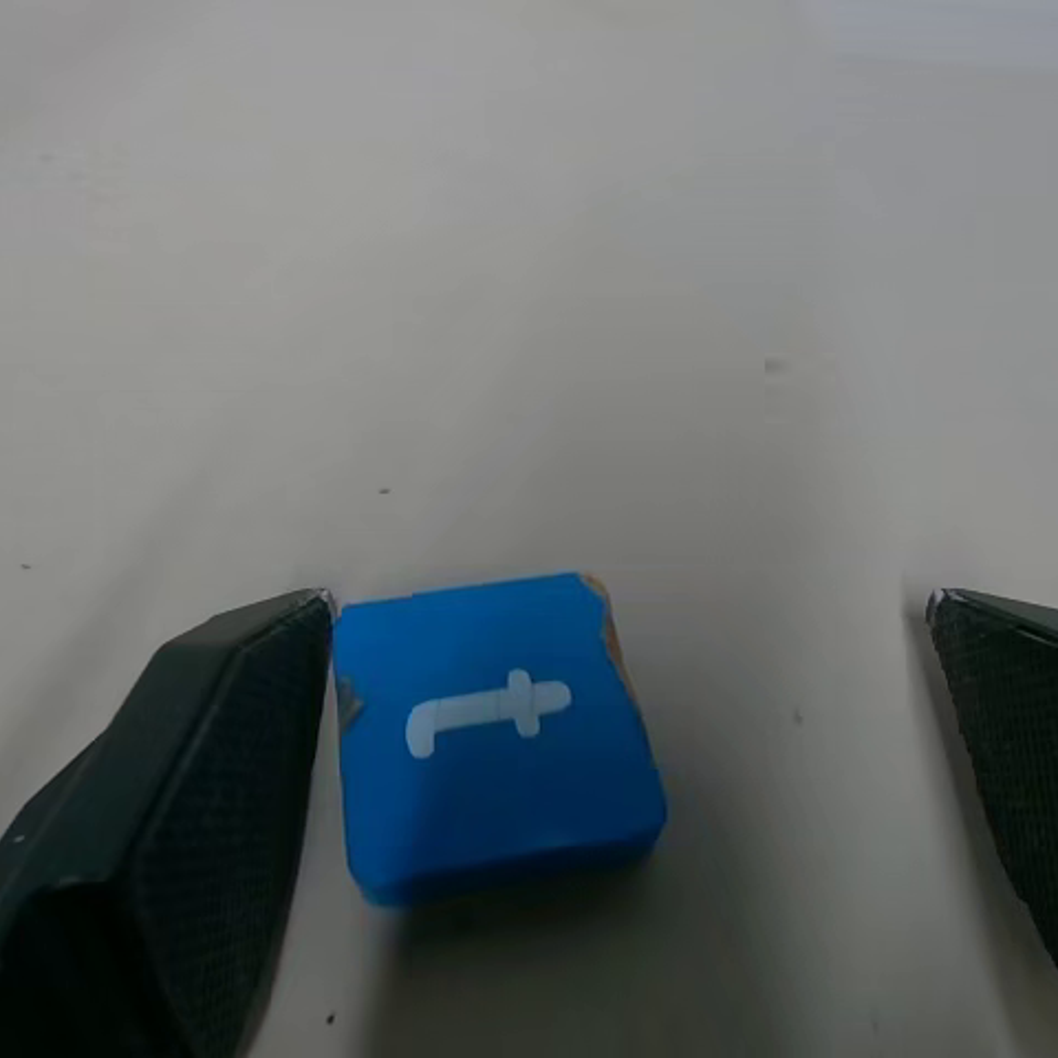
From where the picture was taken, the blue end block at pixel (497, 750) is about 84 mm away.
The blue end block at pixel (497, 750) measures 29 mm across.
